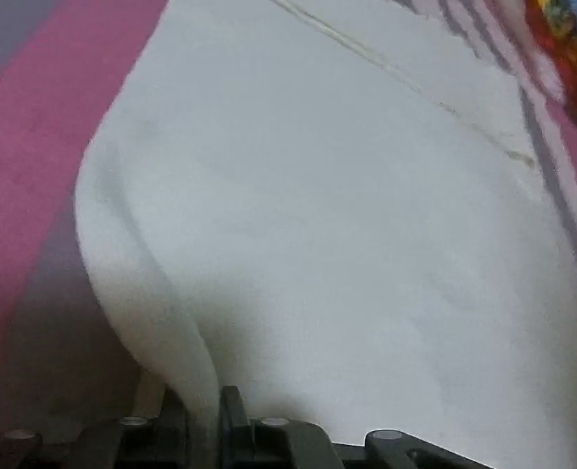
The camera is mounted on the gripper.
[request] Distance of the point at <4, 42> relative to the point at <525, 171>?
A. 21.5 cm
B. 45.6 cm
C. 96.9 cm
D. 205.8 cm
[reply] B.
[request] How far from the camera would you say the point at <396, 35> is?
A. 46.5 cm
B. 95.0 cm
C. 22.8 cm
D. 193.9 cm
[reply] A.
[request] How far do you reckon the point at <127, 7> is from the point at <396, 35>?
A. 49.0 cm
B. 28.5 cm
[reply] B.
